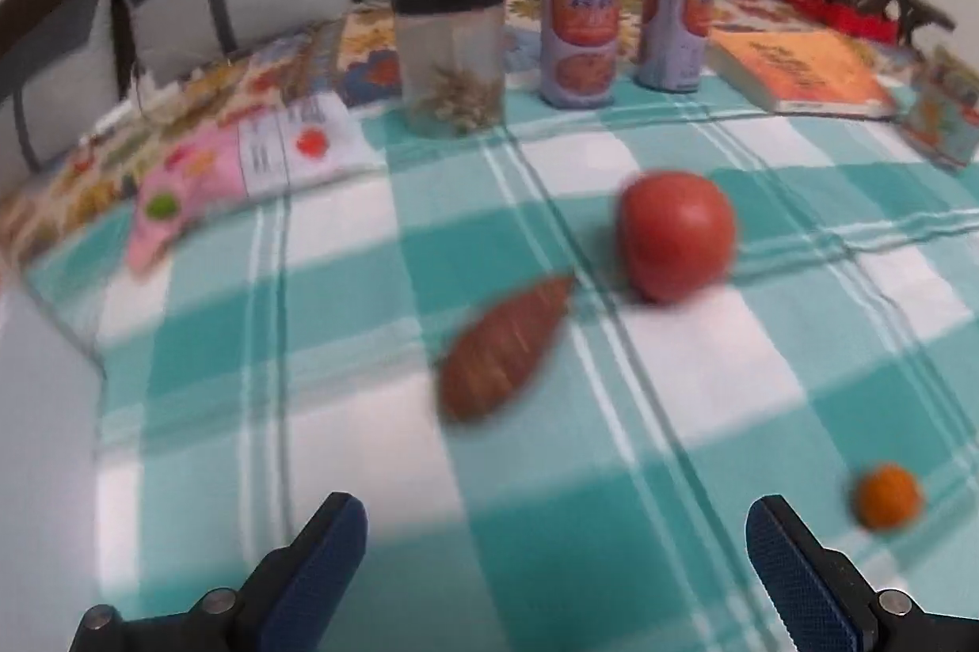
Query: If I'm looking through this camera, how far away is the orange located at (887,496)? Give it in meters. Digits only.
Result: 0.172
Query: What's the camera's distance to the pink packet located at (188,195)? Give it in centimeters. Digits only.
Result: 26.9
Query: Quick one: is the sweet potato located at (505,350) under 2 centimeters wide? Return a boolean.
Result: false
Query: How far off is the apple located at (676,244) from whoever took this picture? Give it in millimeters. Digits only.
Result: 213
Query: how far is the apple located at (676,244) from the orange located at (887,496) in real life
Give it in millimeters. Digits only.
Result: 150
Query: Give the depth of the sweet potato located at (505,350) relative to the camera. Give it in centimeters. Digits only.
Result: 19.7
